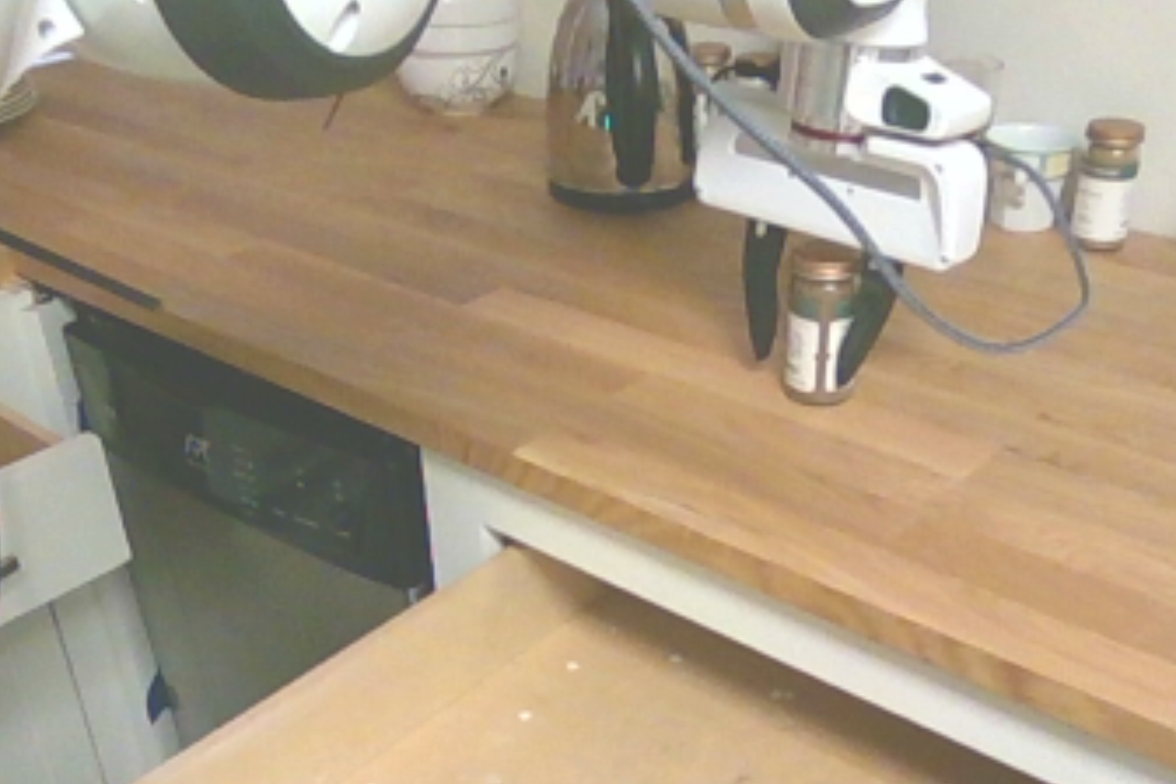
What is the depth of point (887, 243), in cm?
84.7
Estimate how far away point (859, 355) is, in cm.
89.4
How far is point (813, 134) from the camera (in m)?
0.841
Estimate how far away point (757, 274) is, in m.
0.926
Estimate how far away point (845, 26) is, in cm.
74.2
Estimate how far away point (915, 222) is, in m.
0.830
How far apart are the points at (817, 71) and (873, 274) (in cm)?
13.1
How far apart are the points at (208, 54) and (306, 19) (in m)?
0.036
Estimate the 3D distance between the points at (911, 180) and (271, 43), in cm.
51.1
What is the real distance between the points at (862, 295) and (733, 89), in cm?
16.3
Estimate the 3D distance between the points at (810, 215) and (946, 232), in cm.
9.7
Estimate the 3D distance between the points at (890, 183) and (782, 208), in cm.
8.0
